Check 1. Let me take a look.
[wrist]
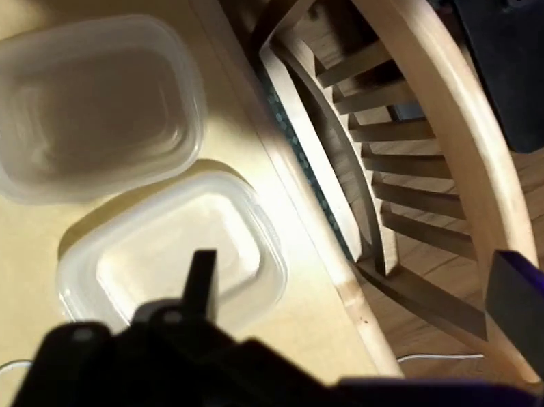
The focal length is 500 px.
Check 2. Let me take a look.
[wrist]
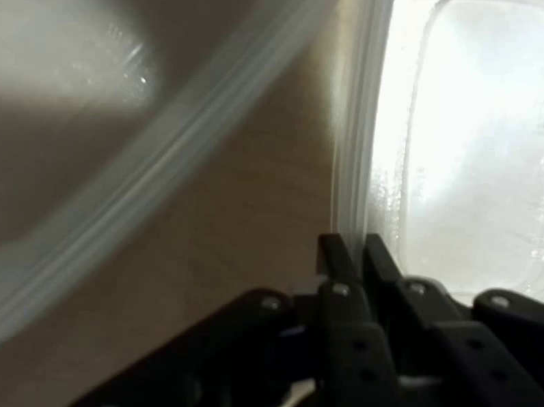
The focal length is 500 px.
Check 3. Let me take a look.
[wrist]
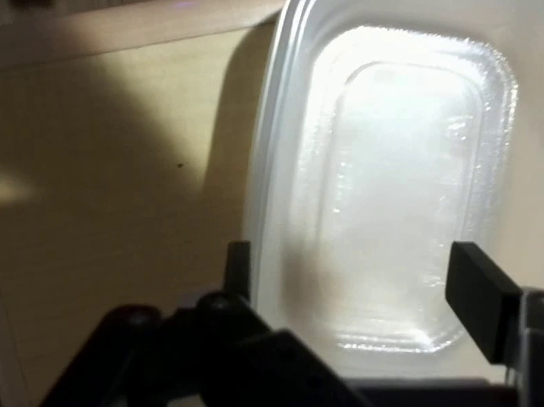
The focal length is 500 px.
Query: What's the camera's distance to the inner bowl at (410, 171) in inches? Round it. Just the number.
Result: 11
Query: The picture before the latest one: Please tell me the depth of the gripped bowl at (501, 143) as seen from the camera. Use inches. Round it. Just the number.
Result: 9
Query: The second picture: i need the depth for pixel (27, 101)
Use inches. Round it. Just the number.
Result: 8
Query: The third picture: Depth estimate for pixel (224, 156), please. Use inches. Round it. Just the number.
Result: 11
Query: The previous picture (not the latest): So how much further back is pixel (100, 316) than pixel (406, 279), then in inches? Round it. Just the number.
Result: 3
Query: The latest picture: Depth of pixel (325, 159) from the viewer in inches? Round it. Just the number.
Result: 11
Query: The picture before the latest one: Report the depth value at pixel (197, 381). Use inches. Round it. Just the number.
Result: 4
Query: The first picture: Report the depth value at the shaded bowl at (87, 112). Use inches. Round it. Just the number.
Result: 20
